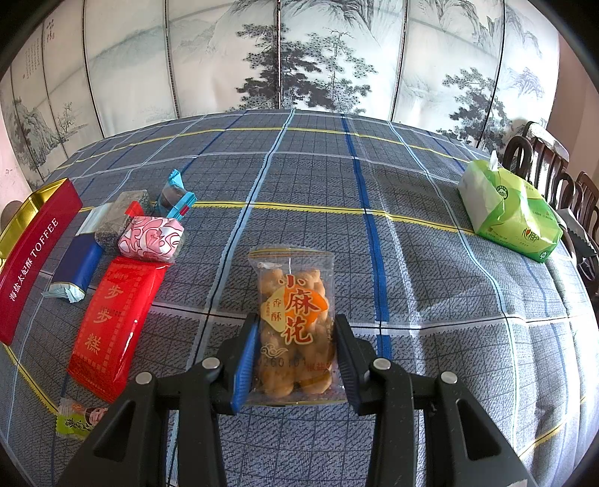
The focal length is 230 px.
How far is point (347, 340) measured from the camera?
0.094m

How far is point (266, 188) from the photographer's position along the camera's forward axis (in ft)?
0.709

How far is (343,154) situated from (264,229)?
17.2 cm

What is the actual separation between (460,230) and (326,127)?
282 mm

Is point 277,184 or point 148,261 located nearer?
point 148,261

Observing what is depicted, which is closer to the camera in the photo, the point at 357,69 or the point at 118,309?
the point at 118,309

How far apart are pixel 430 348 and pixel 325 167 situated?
212mm

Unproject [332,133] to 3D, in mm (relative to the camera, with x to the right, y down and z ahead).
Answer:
(60, -202, 328)

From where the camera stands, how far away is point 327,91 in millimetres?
737

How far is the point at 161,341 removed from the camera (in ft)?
0.384

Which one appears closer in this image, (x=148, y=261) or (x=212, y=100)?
(x=148, y=261)

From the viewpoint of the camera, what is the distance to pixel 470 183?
0.645 ft

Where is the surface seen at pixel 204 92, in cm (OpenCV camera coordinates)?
(-39.0, -72.1, 74.5)

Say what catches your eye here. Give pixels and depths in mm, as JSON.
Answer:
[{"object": "plaid tablecloth", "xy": [411, 244], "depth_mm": 171}]

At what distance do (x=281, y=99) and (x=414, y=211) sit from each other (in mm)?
832

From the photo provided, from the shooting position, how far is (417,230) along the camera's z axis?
0.597 feet

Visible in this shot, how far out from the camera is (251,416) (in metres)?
0.094

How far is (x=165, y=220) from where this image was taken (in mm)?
151
